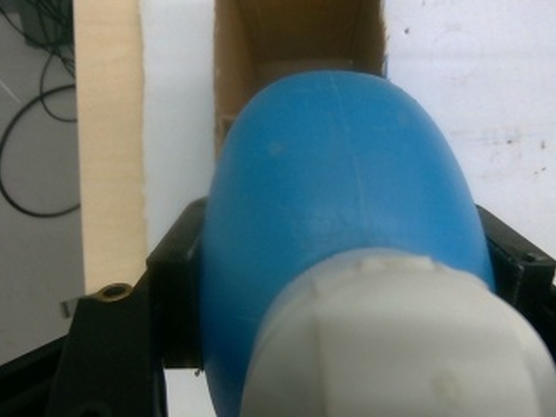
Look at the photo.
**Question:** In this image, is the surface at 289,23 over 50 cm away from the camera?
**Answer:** no

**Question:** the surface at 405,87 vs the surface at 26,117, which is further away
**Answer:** the surface at 26,117

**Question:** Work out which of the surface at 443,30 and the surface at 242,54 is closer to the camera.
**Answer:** the surface at 242,54

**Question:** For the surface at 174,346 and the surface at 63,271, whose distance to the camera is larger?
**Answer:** the surface at 63,271

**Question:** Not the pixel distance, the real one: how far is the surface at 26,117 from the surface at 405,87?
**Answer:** 120.0 cm

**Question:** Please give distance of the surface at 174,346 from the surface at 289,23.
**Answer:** 29.9 cm

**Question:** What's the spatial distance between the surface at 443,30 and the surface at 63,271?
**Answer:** 118.7 cm

